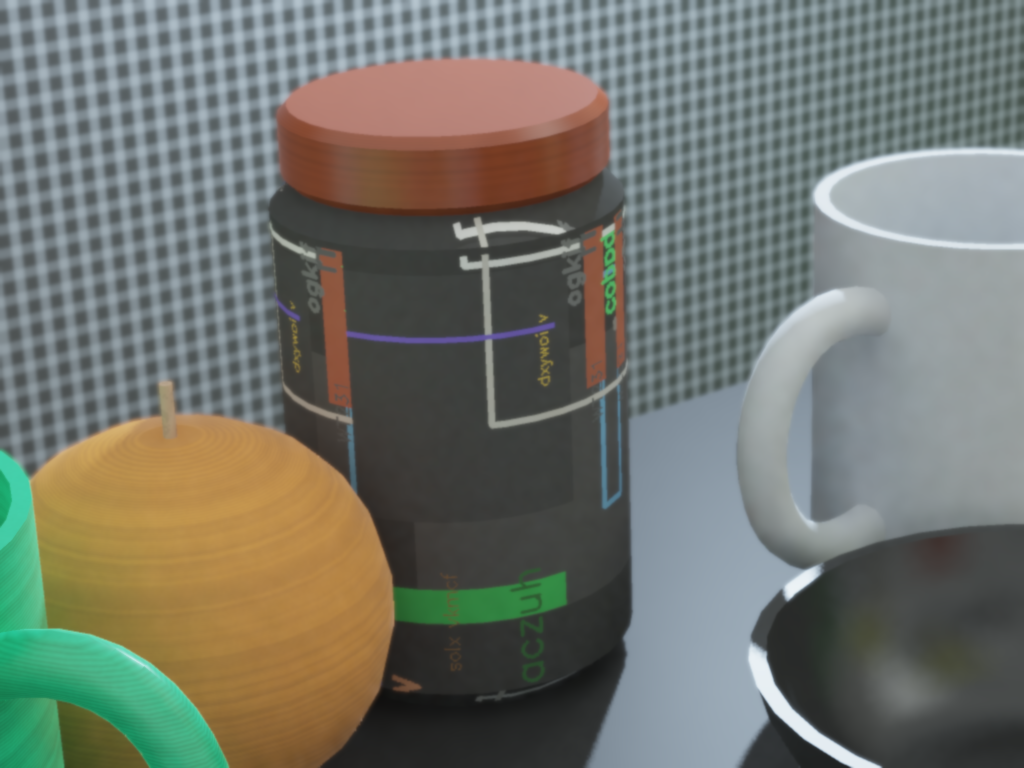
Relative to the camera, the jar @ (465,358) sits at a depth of 43.9 cm.
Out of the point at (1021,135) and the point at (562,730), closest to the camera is the point at (562,730).
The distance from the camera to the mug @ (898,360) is 47.6 cm.
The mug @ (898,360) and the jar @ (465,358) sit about 9.4 cm from each other.
